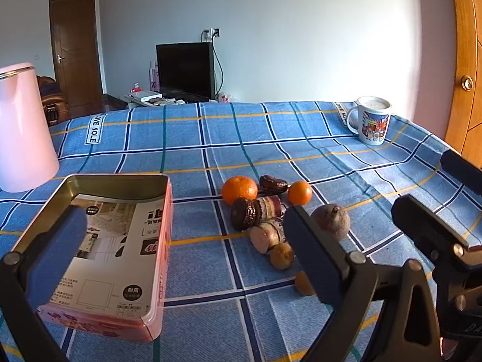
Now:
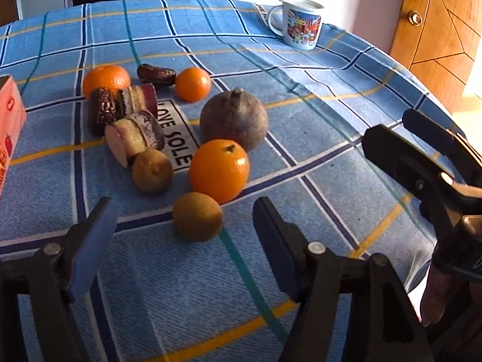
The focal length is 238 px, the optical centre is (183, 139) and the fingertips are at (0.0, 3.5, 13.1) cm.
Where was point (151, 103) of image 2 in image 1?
[277, 210]
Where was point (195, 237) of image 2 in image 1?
[306, 293]
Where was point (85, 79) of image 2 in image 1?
[224, 185]
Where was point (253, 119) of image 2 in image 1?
[342, 224]
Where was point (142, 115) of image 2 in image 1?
[277, 221]
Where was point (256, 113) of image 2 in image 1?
[344, 220]
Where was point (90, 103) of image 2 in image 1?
[232, 206]
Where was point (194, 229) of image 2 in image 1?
[307, 289]
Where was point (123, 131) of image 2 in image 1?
[268, 232]
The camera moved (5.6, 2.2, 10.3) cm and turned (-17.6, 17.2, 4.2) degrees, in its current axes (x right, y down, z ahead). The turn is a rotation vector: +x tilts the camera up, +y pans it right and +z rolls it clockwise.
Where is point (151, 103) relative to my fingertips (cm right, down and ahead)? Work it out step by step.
Same point in image 1: (277, 210)
Lens distortion: too large to triangulate
Depth by eye: about 18.4 cm
Right of the camera = (x - centre x) * depth / focal length = (151 - 183) * 18.4 / 238 = -2.5 cm
Down from the camera = (y - centre y) * depth / focal length = (103 - 139) * 18.4 / 238 = -2.8 cm
Offset = (right, down, depth) - fingertips = (-2.5, -2.8, 18.4) - (0.0, 3.5, 13.1) = (-2.5, -6.3, 5.3) cm
Would the fingertips close on that exact spot? no
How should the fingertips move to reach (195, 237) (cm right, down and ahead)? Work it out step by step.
Same point in image 1: (306, 293)
Lens distortion: too large to triangulate
Depth by eye: about 11.4 cm
Right of the camera: about 0.6 cm
Down from the camera: about 5.0 cm
Offset = (right, down, depth) - fingertips = (0.6, 5.0, 11.4) - (0.0, 3.5, 13.1) = (0.6, 1.5, -1.7) cm
Would the fingertips close on that exact spot? yes
